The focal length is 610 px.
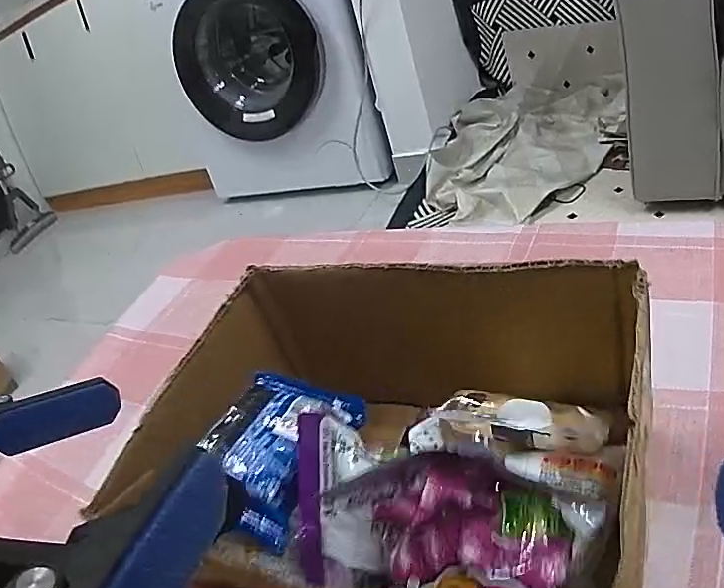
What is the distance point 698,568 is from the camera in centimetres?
22.7

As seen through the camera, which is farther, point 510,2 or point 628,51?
point 510,2

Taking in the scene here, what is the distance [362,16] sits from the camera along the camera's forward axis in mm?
1560

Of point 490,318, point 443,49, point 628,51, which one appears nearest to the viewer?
point 490,318

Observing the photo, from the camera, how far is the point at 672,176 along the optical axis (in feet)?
4.15

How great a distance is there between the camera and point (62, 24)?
6.558 feet

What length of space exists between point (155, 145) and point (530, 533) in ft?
7.42

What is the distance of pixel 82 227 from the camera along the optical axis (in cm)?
247.4

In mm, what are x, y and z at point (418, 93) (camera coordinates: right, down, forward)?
(148, -563, 1647)

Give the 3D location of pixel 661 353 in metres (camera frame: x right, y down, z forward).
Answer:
(0.181, 0.037, 0.340)

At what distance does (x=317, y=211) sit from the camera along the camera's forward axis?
6.139ft

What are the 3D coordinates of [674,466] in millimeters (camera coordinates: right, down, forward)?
(158, 90, 276)

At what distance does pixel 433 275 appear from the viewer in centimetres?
28.8

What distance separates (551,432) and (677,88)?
1178mm

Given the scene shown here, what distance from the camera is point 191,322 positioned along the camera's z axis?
0.53 m

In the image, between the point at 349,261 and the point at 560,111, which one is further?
the point at 560,111

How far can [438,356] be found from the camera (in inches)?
12.43

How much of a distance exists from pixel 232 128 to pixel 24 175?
4.919 ft

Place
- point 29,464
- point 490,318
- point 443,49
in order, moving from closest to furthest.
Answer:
point 490,318, point 29,464, point 443,49

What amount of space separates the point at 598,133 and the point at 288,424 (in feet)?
5.54

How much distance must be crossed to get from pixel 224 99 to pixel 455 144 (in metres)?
0.73

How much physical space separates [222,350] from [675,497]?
0.24 m

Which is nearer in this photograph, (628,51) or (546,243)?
(546,243)
